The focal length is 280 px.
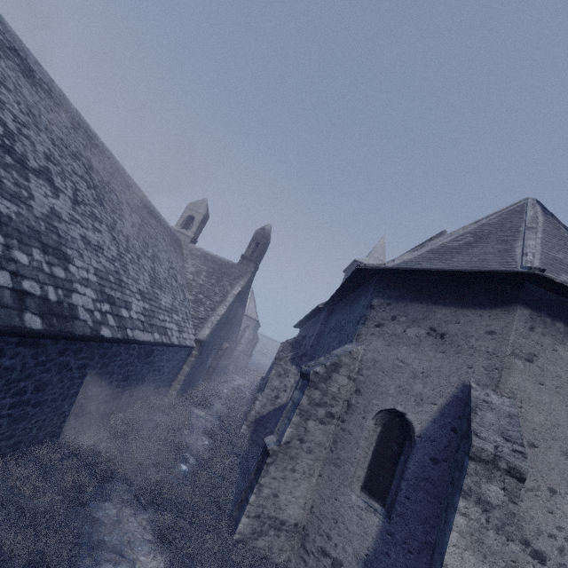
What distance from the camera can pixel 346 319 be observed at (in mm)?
9852

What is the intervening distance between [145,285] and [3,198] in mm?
5616

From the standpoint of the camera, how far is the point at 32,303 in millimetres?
4656

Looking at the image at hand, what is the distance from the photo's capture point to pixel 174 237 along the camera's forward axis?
65.7 ft

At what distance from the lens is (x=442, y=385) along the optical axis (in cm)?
579

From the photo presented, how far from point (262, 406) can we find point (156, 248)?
9065mm

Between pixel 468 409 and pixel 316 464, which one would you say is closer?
pixel 468 409

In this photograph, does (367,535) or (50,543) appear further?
(367,535)

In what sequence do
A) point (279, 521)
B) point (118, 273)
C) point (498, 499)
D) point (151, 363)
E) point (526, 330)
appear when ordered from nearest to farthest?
1. point (498, 499)
2. point (526, 330)
3. point (279, 521)
4. point (118, 273)
5. point (151, 363)

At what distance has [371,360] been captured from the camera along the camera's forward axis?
23.4 ft

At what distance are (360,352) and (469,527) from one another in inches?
149

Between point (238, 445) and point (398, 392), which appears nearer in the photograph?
point (398, 392)

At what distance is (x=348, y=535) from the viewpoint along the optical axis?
18.7 ft

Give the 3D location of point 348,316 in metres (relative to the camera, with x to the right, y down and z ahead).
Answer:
(2.22, 1.12, 9.81)

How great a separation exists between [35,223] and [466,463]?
28.4 feet

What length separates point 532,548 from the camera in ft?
15.0

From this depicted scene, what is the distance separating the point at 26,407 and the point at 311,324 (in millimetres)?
14413

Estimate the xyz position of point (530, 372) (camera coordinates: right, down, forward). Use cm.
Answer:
(454, 163, 523)

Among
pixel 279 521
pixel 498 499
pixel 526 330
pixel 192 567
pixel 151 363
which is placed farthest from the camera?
pixel 151 363

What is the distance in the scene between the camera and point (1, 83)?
21.6 ft

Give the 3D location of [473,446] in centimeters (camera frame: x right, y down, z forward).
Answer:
(282, 243, 423)

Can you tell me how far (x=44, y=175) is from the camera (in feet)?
21.9

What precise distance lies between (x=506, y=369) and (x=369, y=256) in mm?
24639
